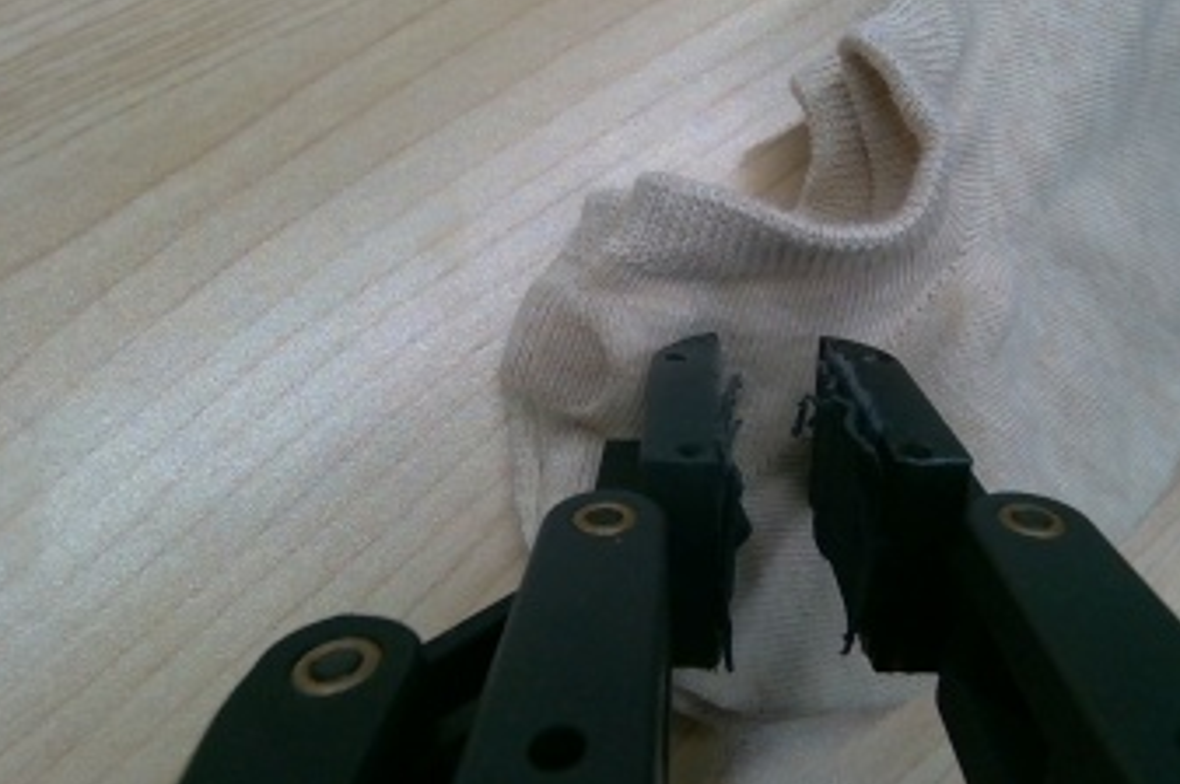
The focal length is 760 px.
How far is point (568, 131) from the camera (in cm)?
11.8
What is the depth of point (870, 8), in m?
0.138
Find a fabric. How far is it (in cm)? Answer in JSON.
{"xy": [1122, 152], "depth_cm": 12.8}
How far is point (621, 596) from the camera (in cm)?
6.2
